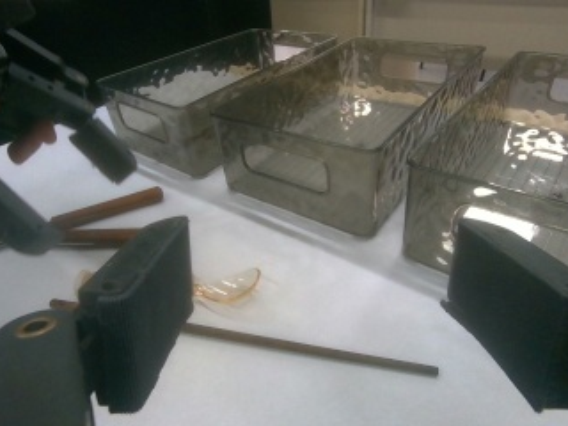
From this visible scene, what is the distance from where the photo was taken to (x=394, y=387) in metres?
0.20

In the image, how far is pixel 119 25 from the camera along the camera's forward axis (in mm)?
1145

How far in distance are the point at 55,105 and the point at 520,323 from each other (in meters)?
0.25

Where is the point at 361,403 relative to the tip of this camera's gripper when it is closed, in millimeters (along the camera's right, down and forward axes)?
(30, 91, 83)

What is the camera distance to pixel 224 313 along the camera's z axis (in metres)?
0.25

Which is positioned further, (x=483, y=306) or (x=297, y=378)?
(x=297, y=378)

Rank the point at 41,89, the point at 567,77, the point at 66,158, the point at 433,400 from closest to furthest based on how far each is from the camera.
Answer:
1. the point at 433,400
2. the point at 41,89
3. the point at 567,77
4. the point at 66,158

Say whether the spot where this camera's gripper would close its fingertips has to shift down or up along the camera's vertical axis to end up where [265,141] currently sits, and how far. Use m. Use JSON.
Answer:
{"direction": "up", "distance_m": 0.061}

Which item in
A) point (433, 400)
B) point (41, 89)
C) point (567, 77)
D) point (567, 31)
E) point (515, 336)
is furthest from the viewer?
point (567, 31)

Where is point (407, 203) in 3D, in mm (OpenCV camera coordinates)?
(80, -6, 249)

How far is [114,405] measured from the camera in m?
0.07

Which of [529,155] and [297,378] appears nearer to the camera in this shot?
[297,378]

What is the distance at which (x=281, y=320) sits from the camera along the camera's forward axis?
0.791 feet

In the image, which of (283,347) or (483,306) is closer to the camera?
(483,306)

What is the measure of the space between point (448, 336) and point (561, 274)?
0.547 feet

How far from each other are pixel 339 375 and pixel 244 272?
0.335ft

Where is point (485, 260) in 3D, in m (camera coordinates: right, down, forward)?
(0.044, 0.010, 0.085)

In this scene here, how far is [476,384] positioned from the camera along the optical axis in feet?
0.65

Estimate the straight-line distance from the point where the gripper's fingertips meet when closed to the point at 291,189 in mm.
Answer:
198

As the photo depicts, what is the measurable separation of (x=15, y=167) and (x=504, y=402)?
50.9cm

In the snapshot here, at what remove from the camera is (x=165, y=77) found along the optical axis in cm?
48.4

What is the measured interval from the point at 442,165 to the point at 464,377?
148 millimetres

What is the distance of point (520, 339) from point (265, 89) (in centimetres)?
34.0

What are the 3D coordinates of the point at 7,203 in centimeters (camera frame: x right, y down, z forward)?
(-13.1, -0.5, 18.2)

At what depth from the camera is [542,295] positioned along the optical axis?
7.0 cm

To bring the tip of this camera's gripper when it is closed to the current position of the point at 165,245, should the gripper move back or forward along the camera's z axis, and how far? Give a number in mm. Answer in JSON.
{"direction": "back", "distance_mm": 31}

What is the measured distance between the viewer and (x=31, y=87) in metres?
0.22
